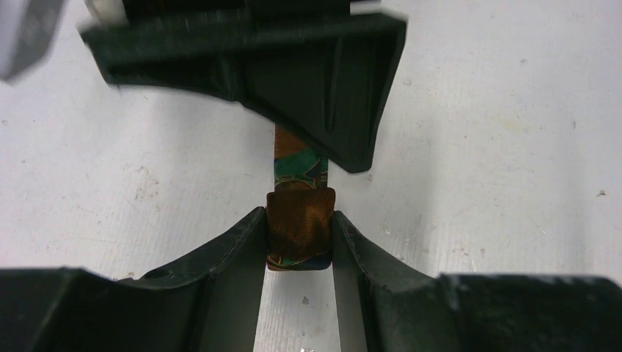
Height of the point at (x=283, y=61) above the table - 4.6 inches.
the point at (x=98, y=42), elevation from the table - 5.7 inches.
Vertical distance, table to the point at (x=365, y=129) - 3.2 inches.
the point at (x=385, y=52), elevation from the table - 4.4 inches.
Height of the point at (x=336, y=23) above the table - 5.0 inches.
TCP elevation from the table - 2.8 inches.
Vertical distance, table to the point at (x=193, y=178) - 0.0 inches.
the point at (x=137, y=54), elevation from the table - 5.5 inches.
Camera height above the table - 8.7 inches.
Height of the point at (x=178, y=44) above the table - 5.5 inches.
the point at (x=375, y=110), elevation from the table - 3.5 inches.
